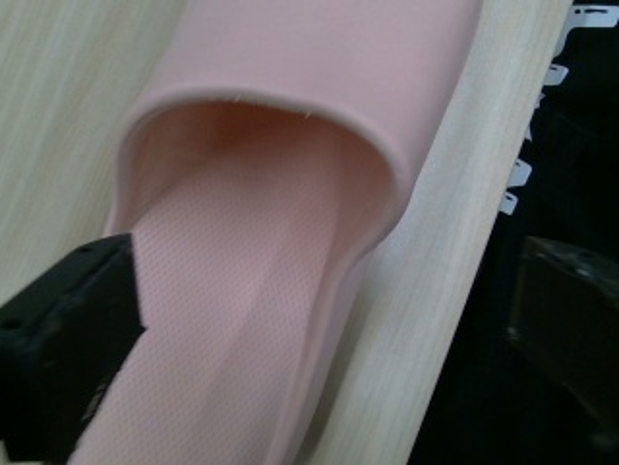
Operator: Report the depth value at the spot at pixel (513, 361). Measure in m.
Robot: 0.203
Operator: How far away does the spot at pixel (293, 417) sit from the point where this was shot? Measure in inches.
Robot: 6.5
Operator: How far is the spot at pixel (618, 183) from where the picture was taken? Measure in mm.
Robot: 241
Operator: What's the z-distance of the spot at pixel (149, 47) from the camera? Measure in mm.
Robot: 188
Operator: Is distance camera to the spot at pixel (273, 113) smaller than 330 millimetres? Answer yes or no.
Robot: Yes
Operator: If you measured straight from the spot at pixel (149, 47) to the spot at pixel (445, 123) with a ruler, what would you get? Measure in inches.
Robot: 5.4
